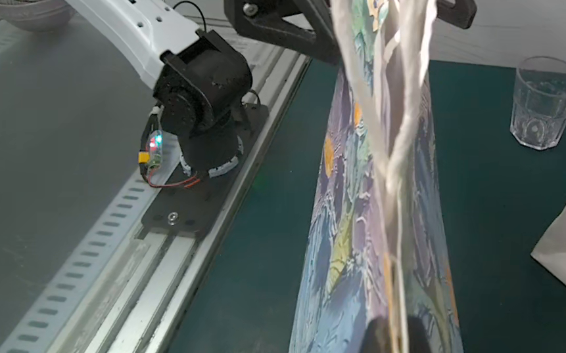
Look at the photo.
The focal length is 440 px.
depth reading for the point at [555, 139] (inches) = 20.3
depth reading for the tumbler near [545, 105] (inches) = 19.0
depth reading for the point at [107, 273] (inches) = 19.3
